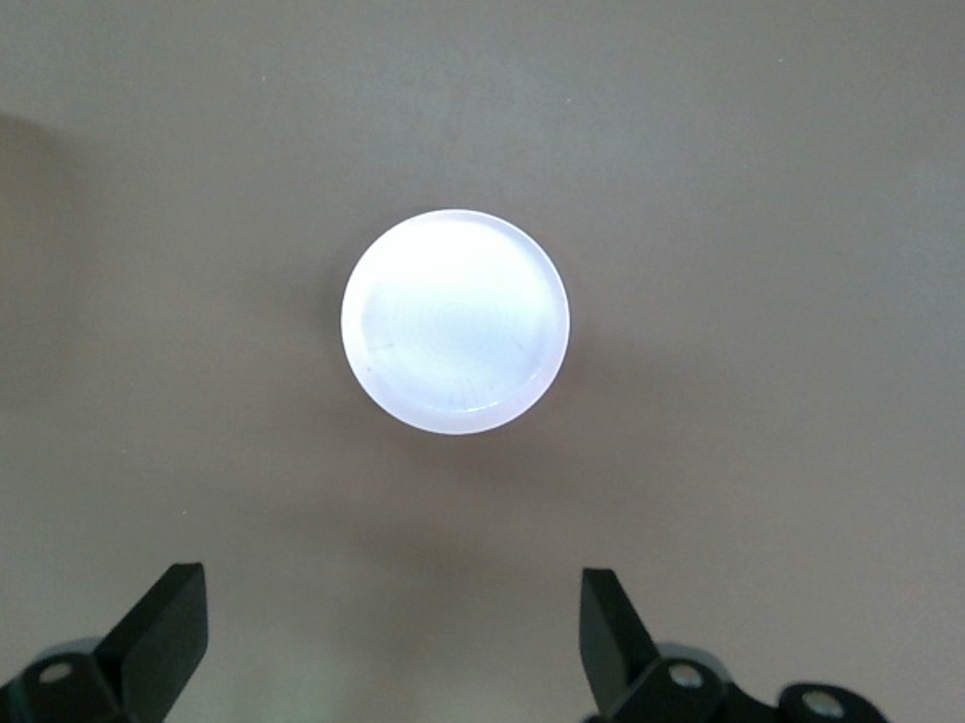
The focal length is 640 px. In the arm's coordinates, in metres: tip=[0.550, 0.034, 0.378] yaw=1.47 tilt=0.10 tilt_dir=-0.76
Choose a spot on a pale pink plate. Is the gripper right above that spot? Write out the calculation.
Pale pink plate: at (455, 323)
Spot straight below the gripper: (453, 334)
Error right in the image: about 0.002 m
Error up in the image: about 0.009 m
Image right, in the arm's axes = (cos(yaw), sin(yaw)) = (cos(1.47), sin(1.47)) = (0.101, 0.995)
Image up, in the arm's axes = (-sin(yaw), cos(yaw)) = (-0.995, 0.101)
Move = error right * image right + error up * image up = 0.002 * (0.101, 0.995) + 0.009 * (-0.995, 0.101) = (-0.009, 0.003) m
Goal = tip + move = (0.550, 0.034) + (-0.009, 0.003) = (0.541, 0.037) m
Distance to move = sqrt((-0.009)^2 + 0.003^2) = 0.009 m
Lined up (within 0.02 m)? 0.009 < 0.02, so yes
